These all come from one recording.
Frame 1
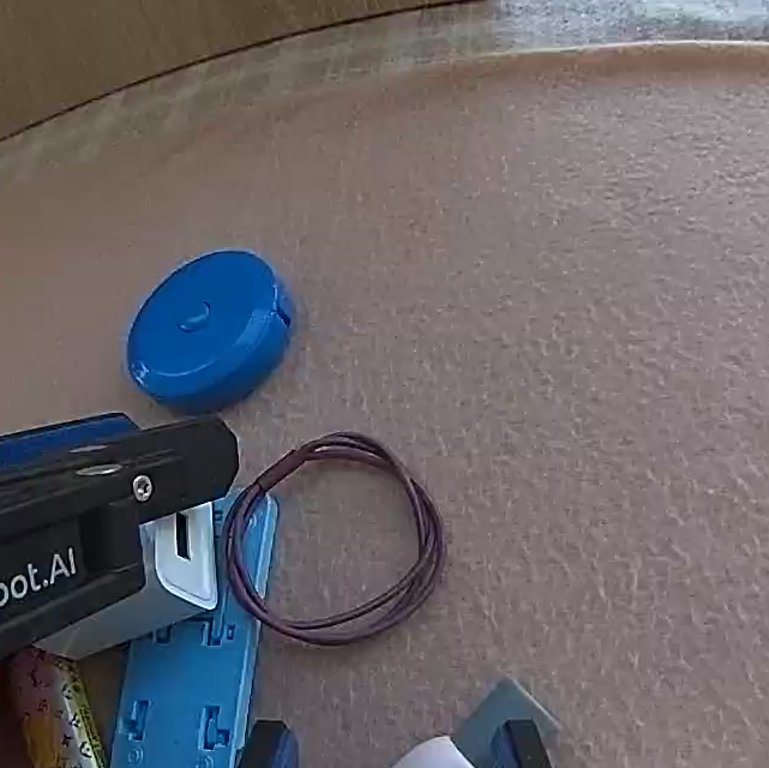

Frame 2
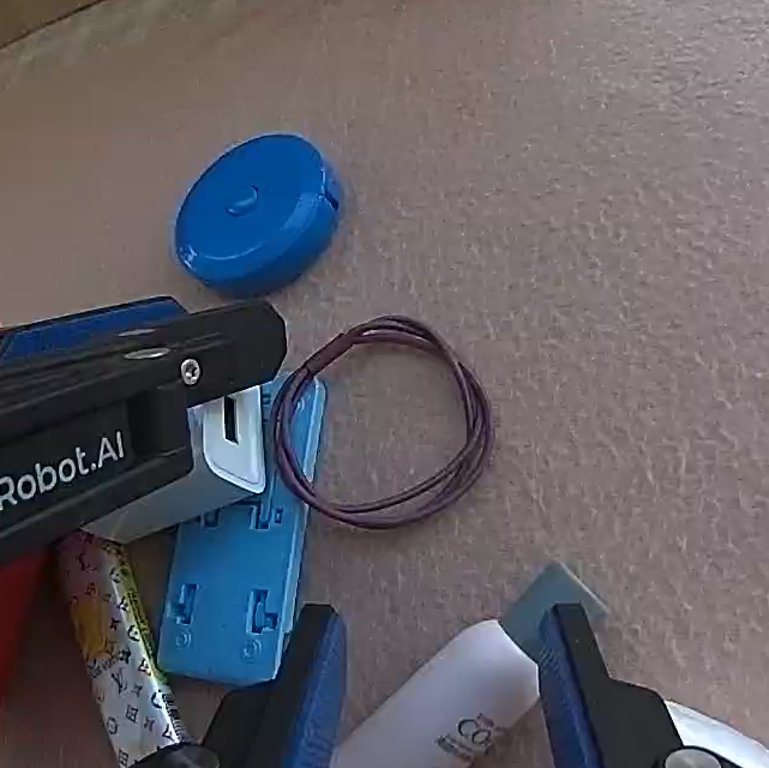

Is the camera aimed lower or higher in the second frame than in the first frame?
lower

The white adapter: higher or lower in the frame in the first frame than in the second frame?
lower

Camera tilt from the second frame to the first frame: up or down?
up

